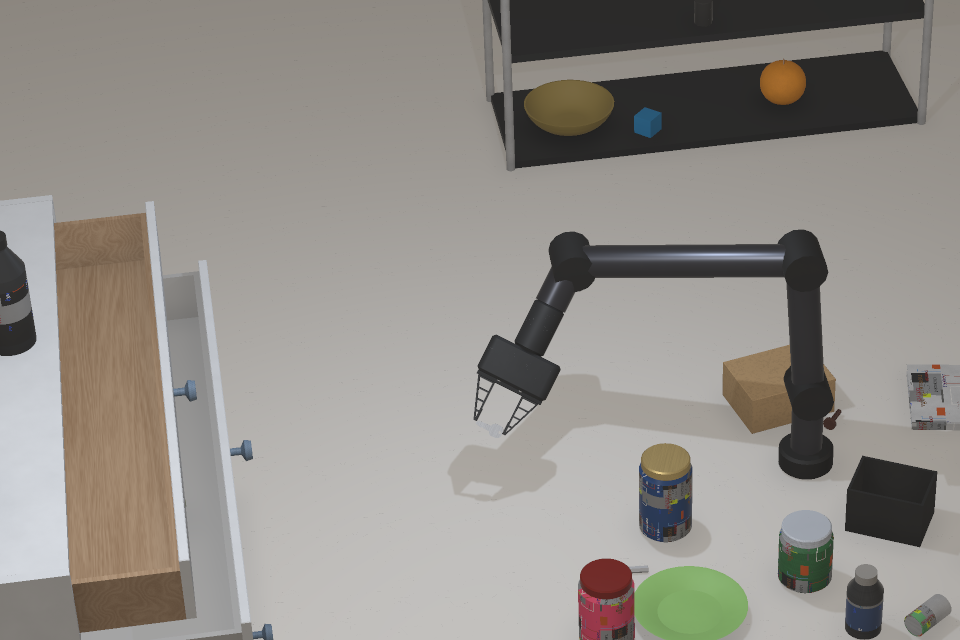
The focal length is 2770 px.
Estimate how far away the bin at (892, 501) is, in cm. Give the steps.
Real size ≈ 12.4 cm
Edge pixels: (847, 492), (933, 510)
Size in pixels = sqrt((933 - 847)^2 + (510 - 492)^2) = 88 px
Depth = focal length * real size / size in pixels = 2770 * 12.4 / 88 = 390.3 cm
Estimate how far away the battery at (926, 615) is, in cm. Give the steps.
Real size ≈ 6.8 cm
Edge pixels: (908, 630), (947, 600)
Size in pixels = sqrt((947 - 908)^2 + (630 - 600)^2) = 49 px
Depth = focal length * real size / size in pixels = 2770 * 6.8 / 49 = 384.4 cm
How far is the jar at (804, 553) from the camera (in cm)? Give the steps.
Real size ≈ 11.3 cm
Edge pixels: (803, 592), (807, 510)
Size in pixels = sqrt((807 - 803)^2 + (592 - 510)^2) = 82 px
Depth = focal length * real size / size in pixels = 2770 * 11.3 / 82 = 381.7 cm
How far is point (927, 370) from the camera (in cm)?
421.4
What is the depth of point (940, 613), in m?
3.759
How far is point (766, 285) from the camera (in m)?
4.433
